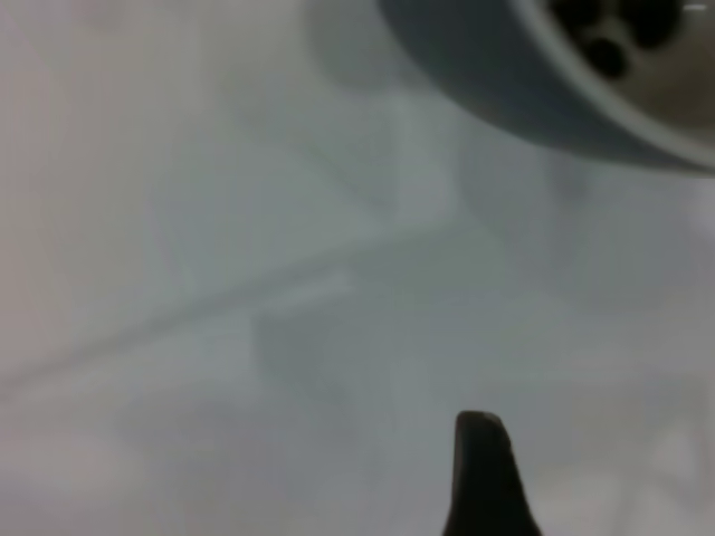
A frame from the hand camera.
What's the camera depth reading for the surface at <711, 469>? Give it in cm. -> Relative to the camera, the surface at <711, 469> sits at a depth of 12.6 centimetres.
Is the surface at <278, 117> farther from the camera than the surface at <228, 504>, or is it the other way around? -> Measured from the camera, the farther of the surface at <278, 117> and the surface at <228, 504> is the surface at <228, 504>.
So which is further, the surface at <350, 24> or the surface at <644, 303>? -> Of the surface at <350, 24> and the surface at <644, 303>, the more remote from the camera is the surface at <644, 303>.
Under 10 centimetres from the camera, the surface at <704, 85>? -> no
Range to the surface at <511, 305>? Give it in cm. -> The camera is separated from the surface at <511, 305> by 20.6 centimetres.
